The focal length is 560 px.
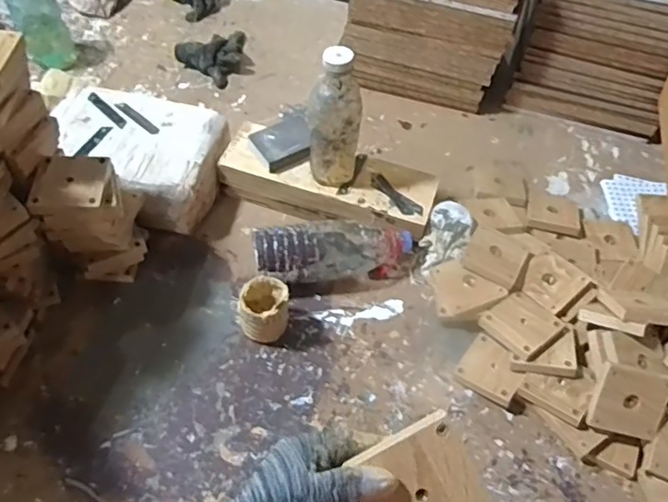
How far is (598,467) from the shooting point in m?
0.71

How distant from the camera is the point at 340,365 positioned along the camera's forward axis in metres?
0.77

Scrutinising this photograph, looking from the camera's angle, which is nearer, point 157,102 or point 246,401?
point 246,401

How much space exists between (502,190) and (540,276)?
0.19 meters

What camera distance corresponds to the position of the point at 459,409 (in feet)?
2.45

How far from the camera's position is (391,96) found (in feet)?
3.65

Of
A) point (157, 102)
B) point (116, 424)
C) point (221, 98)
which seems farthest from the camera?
point (221, 98)

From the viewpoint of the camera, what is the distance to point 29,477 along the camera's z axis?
63.3 cm

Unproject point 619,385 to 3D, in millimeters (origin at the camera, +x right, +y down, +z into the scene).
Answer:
(347, 163, 683)

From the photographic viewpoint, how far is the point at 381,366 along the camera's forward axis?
77.4 centimetres

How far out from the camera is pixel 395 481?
1.217ft

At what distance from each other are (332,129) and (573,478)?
1.789ft

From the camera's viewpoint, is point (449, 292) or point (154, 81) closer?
point (449, 292)

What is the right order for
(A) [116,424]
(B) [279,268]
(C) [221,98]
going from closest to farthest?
(A) [116,424], (B) [279,268], (C) [221,98]

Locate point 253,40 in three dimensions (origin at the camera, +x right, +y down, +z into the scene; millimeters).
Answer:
(-166, -435, 1158)

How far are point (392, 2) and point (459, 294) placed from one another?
0.52 meters

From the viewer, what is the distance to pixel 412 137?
41.40 inches

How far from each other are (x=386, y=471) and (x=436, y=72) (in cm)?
84.3

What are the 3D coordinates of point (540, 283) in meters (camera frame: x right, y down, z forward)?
(0.298, 0.047, 0.811)

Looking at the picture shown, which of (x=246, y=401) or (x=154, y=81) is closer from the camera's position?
(x=246, y=401)

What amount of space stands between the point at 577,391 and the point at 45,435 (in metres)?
0.66

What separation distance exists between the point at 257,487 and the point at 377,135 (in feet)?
2.56

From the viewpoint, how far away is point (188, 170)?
829mm
